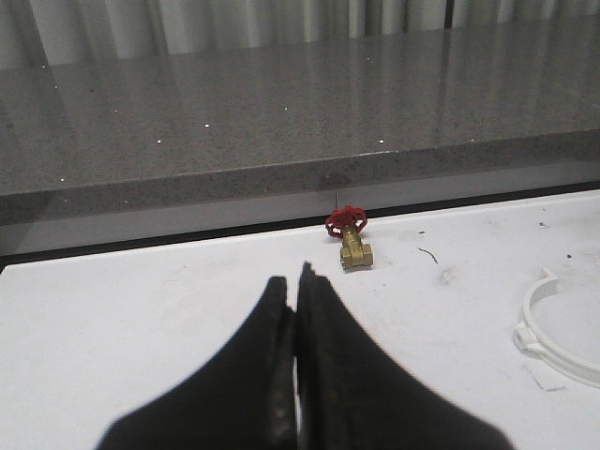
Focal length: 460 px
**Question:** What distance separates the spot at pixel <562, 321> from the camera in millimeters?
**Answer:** 441 millimeters

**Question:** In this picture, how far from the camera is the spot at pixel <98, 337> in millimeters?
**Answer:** 462 millimeters

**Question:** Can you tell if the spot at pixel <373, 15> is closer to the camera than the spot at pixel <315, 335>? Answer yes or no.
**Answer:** no

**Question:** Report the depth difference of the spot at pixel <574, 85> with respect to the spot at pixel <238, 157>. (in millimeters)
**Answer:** 138 millimeters

